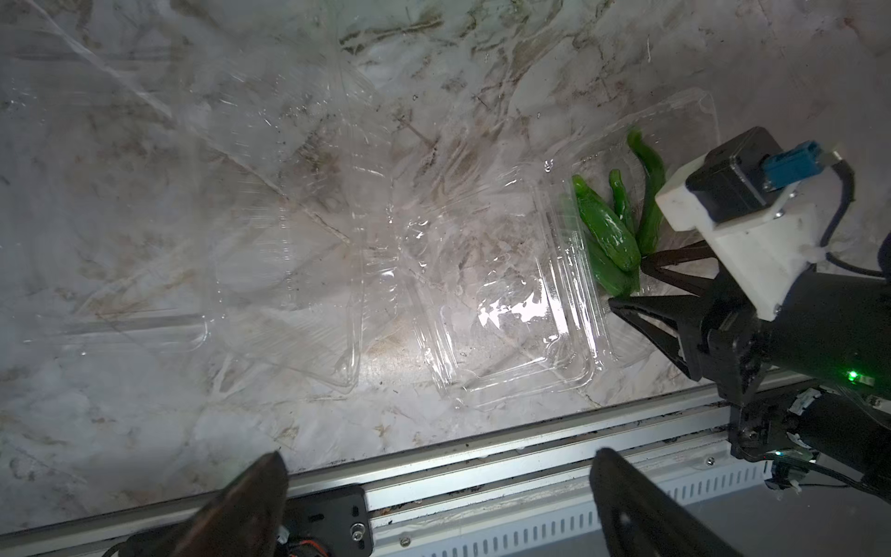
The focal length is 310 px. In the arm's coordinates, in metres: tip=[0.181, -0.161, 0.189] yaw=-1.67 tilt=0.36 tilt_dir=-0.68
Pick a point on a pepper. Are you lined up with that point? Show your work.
Pepper: pixel (614, 236)
Spot straight below the gripper: (398, 313)
Offset right in the image ≈ 0.182 m
Offset up in the image ≈ 0.060 m
Image right, in the arm's axes = (cos(yaw), sin(yaw)) = (cos(-1.67), sin(-1.67)) = (-0.099, -0.995)
Image up, in the arm's axes = (-sin(yaw), cos(yaw)) = (0.995, -0.099)
Move = offset right × image right + offset up × image up = 0.182 × (-0.099, -0.995) + 0.060 × (0.995, -0.099) = (0.042, -0.187) m
New position = tip + move = (0.181, -0.161) + (0.042, -0.187) = (0.223, -0.348) m
Distance to move = √(0.042² + (-0.187)²) = 0.192 m
Lined up (within 0.02 m)? 0.192 ≥ 0.02, so no
